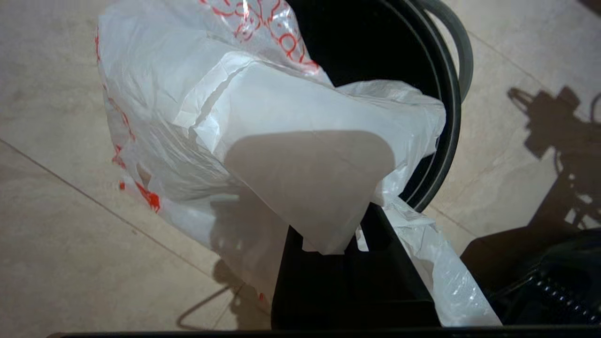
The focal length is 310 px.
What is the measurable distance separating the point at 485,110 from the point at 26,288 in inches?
31.27

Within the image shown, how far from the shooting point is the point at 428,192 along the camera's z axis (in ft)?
0.84

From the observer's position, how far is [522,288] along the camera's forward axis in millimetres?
298

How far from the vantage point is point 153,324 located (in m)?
0.49

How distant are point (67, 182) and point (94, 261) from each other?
0.423 feet

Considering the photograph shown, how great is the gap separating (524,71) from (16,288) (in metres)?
0.90

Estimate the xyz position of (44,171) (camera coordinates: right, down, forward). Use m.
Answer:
(-0.384, -0.002, 0.463)

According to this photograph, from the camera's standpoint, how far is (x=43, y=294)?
1.519 ft

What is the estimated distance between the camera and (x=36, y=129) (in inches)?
18.13

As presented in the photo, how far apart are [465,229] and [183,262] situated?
48.0 centimetres

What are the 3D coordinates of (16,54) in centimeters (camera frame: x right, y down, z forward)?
(-41.9, -17.6, 45.9)

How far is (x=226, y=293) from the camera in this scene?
0.50 m

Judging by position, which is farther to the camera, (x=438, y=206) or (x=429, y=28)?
(x=438, y=206)

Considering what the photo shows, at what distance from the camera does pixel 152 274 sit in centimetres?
49.3

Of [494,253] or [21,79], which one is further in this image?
[494,253]

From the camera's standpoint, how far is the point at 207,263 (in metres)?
0.50

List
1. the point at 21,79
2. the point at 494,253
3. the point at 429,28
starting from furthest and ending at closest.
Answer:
the point at 494,253 → the point at 21,79 → the point at 429,28

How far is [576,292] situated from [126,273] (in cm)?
57.0

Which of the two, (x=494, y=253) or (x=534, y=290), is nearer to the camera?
(x=534, y=290)

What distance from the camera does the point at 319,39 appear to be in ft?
1.10

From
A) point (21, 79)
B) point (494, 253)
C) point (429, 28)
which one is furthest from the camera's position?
point (494, 253)

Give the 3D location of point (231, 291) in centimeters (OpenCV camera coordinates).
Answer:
(-10.9, 19.4, 49.9)

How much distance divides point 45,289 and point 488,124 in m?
0.77
